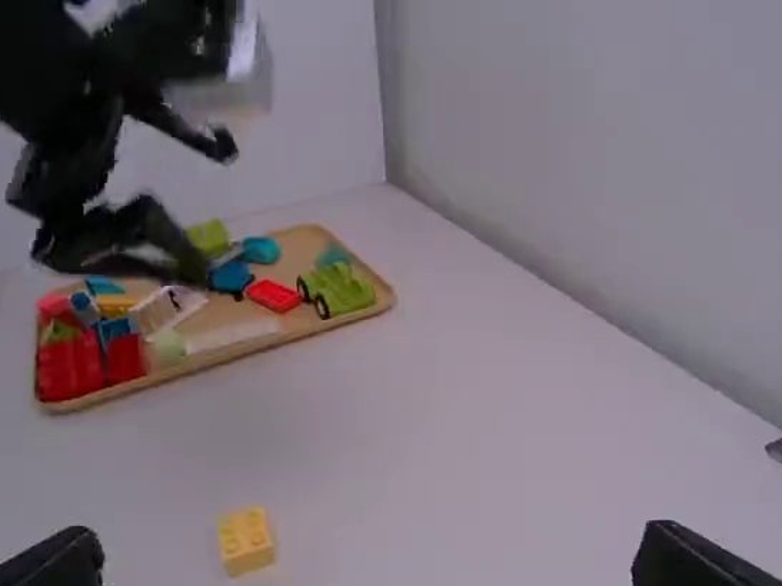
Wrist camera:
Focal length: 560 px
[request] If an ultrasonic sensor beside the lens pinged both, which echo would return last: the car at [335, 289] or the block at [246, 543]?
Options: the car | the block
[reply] the car
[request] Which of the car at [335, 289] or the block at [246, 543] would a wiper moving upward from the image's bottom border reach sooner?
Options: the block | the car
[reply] the block
